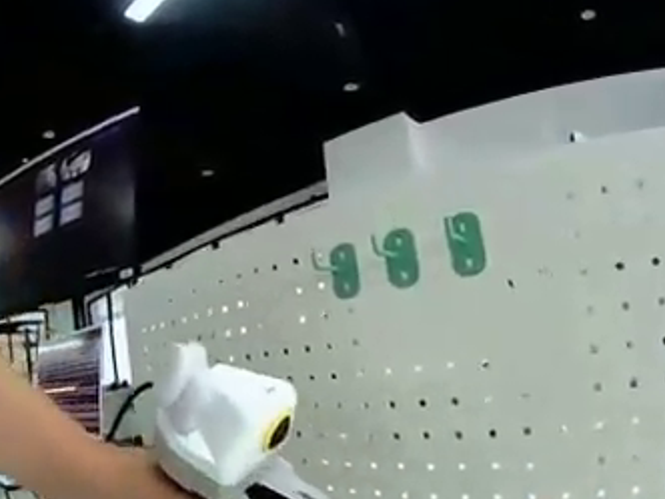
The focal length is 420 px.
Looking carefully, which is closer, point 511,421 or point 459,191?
point 511,421

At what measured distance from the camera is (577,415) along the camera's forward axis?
0.23 metres

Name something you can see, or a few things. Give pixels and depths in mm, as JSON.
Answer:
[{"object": "green tags", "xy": [403, 257], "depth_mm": 318}]

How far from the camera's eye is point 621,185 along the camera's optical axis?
23.1cm

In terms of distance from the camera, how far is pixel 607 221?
0.23 metres

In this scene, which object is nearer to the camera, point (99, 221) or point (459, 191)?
point (459, 191)

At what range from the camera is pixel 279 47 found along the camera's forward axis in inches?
98.76

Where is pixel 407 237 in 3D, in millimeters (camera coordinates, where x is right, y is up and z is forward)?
(56, 10, 317)

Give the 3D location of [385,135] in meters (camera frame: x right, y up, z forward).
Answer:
(0.374, 0.855, 3.056)

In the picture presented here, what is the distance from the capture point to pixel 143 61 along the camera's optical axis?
242.8 cm

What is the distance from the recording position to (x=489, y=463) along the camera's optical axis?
260mm

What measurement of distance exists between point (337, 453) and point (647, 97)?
2.98 meters

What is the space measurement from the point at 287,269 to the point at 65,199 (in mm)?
669

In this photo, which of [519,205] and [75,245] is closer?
[519,205]

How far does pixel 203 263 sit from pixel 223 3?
2283 mm

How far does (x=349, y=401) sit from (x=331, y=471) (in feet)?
0.23

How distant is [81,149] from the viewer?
783 millimetres

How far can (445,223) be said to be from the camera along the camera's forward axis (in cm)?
30.1
